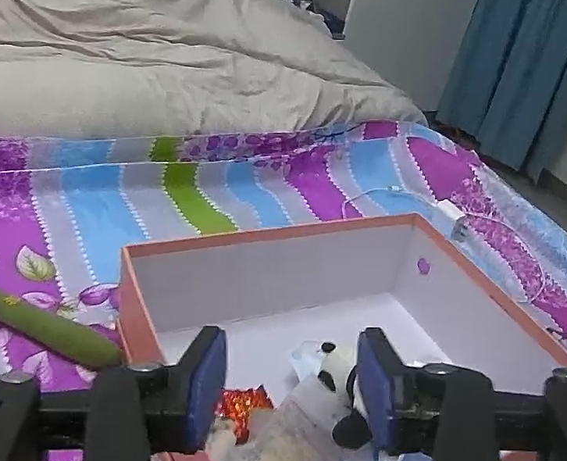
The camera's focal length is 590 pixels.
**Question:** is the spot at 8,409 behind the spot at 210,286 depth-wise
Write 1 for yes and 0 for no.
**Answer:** 0

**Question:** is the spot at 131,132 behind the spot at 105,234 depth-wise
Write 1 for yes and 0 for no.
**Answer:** 1

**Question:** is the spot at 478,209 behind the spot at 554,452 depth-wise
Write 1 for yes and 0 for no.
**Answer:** 1

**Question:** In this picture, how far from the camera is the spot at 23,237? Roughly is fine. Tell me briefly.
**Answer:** Looking through the camera, the spot at 23,237 is about 63 centimeters away.

